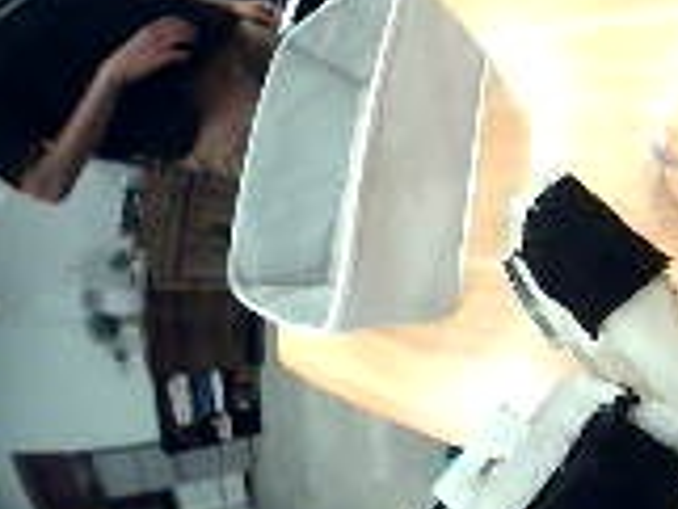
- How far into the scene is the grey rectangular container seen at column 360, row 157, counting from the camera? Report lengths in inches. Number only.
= 9.1
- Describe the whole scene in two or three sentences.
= A blurry, tilted view shows a grey, open-topped bin with pale edges at a brightly lit, light wooden table. Black and white gripper parts reach in from the lower right, and a person's arm and dark clothing are visible at the upper left. Behind them is a room with a pale floor or wall, dark brown furniture and some indistinct items.
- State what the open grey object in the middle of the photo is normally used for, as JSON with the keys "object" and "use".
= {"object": "grey open-topped bin", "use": "holding and storing items"}
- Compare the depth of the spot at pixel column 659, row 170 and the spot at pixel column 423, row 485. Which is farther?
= spot at pixel column 423, row 485
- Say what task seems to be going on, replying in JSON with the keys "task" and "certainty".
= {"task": "possibly handling a bin or moving items into or out of it at a table", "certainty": "low"}
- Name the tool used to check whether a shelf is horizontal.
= A spirit level
